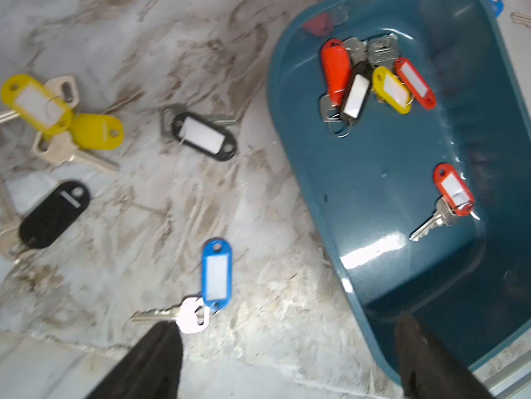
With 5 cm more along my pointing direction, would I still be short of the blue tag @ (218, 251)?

yes

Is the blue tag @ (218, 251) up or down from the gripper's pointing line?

down

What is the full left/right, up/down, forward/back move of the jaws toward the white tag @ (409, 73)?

9.7 cm right, 2.8 cm up, 19.5 cm forward

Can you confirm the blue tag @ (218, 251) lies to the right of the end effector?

no

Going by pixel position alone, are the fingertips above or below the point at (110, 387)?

above

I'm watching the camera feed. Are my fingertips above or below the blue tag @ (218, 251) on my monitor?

below

